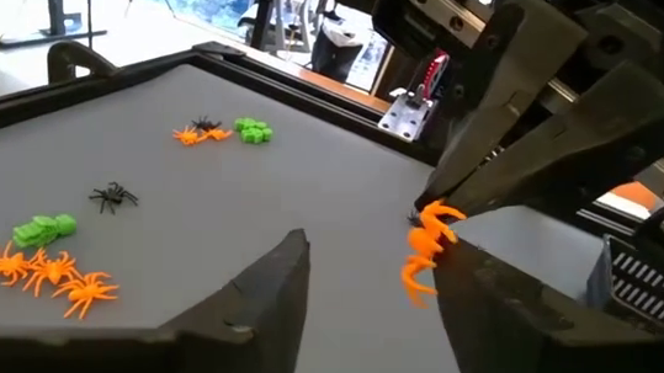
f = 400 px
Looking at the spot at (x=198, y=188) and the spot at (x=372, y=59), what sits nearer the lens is the spot at (x=198, y=188).
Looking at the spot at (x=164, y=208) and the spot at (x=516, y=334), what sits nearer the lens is the spot at (x=516, y=334).
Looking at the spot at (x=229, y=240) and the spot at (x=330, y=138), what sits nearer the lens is the spot at (x=229, y=240).
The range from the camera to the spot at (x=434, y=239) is 10.1 cm.
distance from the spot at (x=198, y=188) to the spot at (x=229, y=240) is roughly 6.5 cm
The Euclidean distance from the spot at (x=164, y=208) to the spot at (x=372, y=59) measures 271.2 cm.
